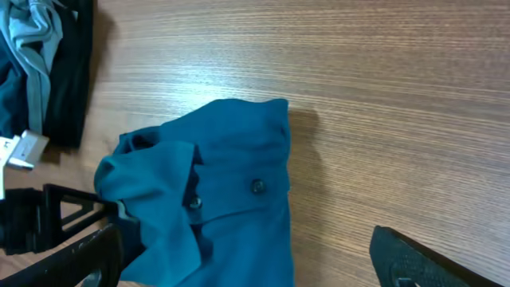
Report the depth value at the grey cloth at 30,25. Answer in a sentence.
I'd say 34.4 centimetres.
right shift needed to reach the grey cloth at 30,25? True or false?
False
Please tell me if, in the camera image, the end effector must shift up or down to be aimed at the grey cloth at 30,25. Answer in a sentence.
Move up in the image.
